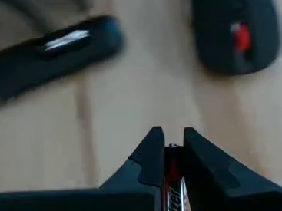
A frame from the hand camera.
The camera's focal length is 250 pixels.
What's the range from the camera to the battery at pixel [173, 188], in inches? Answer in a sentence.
The camera sees the battery at pixel [173, 188] at a depth of 3.5 inches.
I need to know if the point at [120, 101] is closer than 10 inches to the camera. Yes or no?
Yes
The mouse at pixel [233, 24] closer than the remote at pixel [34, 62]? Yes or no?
Yes
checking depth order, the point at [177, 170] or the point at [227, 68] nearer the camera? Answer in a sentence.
Measured from the camera, the closer of the point at [177, 170] and the point at [227, 68] is the point at [177, 170].
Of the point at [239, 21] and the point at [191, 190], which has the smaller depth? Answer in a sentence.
Between the point at [191, 190] and the point at [239, 21], the nearer to the camera turns out to be the point at [191, 190].
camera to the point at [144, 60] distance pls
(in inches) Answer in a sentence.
The point at [144, 60] sits 7.6 inches from the camera.
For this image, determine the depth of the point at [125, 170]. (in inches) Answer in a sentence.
Along the camera's viewing axis, the point at [125, 170] is 2.7 inches out.
